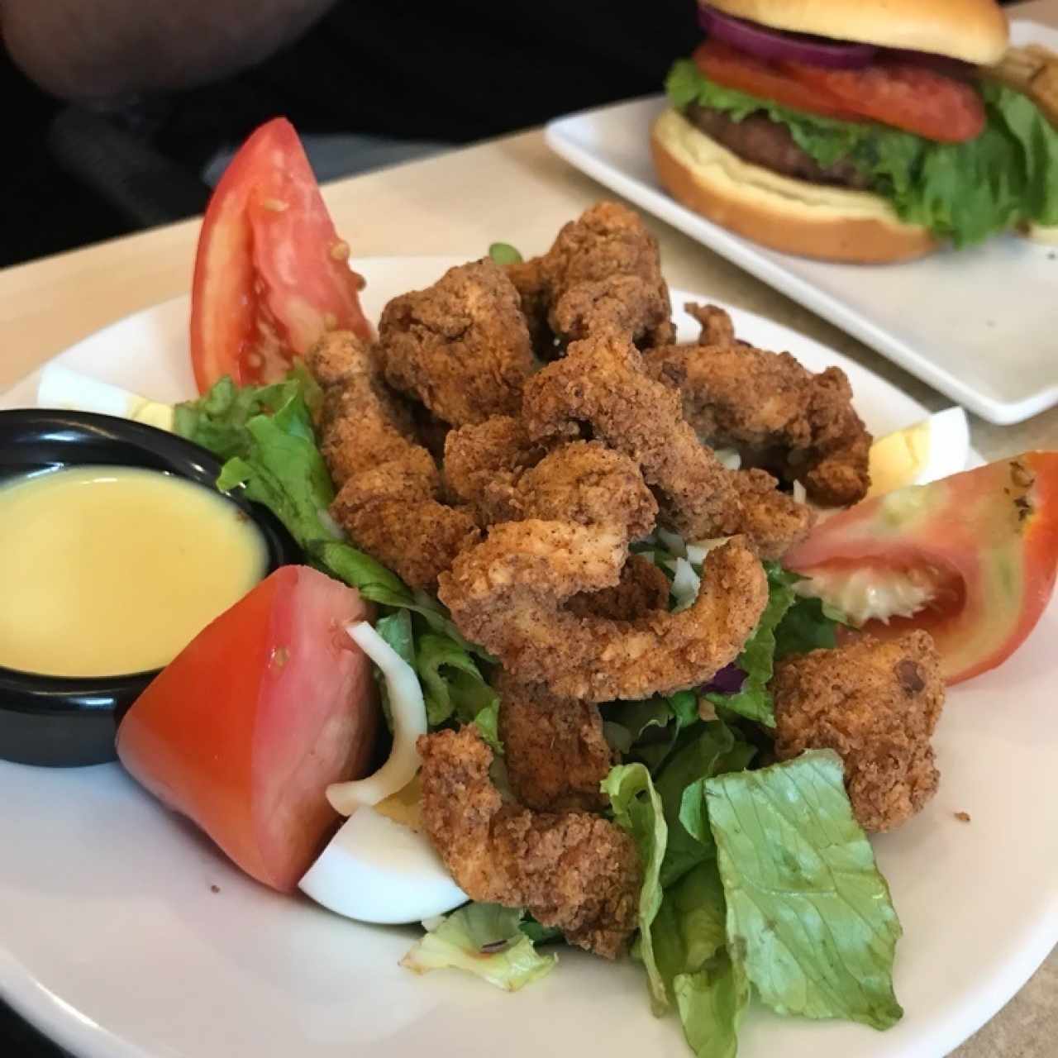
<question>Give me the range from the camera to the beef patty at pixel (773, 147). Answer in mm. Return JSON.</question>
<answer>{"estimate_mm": 693}</answer>
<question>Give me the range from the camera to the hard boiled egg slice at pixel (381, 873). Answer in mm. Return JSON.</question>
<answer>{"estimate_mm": 377}</answer>
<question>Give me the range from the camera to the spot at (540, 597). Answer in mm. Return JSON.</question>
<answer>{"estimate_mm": 379}</answer>
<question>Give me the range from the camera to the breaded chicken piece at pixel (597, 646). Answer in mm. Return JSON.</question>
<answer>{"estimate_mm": 388}</answer>
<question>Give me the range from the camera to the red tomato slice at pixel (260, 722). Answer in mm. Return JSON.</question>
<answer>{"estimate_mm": 371}</answer>
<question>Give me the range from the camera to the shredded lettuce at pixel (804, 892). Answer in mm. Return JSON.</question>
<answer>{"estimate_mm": 375}</answer>
